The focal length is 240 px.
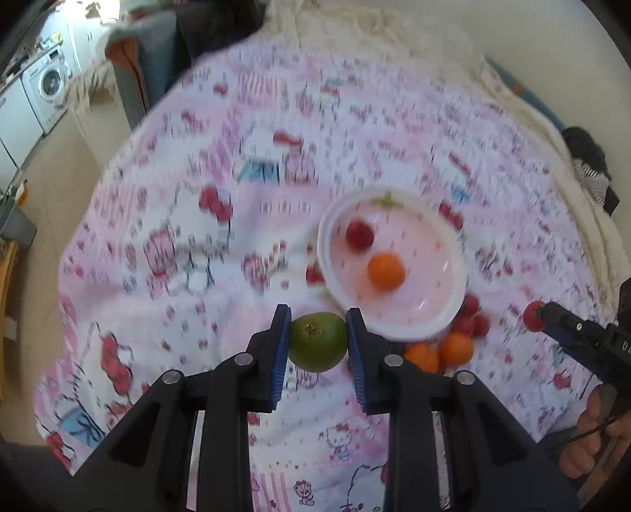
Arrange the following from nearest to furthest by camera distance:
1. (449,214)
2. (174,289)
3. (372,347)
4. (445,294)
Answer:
1. (372,347)
2. (174,289)
3. (445,294)
4. (449,214)

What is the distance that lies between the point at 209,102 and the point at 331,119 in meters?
0.210

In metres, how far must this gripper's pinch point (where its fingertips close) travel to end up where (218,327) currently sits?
0.116

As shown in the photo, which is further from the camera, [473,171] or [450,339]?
[473,171]

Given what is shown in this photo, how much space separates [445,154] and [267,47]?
0.519m

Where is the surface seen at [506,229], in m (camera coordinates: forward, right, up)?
(0.335, 0.338, 0.041)

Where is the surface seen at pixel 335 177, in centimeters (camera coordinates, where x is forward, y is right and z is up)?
(31.0, 2.5, 10.0)

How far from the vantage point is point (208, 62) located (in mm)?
308

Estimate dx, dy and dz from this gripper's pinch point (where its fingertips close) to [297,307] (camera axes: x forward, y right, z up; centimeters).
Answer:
(9.8, -1.9, -1.8)

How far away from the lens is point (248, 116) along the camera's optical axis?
330 millimetres

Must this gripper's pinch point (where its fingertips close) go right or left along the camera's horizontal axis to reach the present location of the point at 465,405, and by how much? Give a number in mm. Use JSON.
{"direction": "right", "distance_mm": 44}

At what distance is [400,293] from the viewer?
0.900ft

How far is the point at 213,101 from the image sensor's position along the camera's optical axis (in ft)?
1.000

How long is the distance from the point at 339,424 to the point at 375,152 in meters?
0.374

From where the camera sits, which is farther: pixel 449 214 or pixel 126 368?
pixel 449 214

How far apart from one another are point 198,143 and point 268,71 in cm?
29.8

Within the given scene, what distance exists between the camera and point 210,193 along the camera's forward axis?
24.7 centimetres

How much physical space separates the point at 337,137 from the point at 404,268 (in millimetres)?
241

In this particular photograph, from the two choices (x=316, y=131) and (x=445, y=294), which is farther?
(x=316, y=131)

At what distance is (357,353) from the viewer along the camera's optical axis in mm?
85

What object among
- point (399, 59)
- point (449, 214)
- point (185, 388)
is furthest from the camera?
point (399, 59)

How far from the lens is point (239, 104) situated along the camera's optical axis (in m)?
0.330

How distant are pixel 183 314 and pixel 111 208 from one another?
0.566 ft

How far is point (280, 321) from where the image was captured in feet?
0.345

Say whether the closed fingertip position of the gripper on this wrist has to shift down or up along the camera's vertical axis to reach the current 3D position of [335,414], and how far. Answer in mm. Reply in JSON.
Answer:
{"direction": "down", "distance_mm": 117}

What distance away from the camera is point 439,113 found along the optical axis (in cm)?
47.2

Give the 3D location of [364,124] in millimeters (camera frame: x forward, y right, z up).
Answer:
(396, 86, 236)
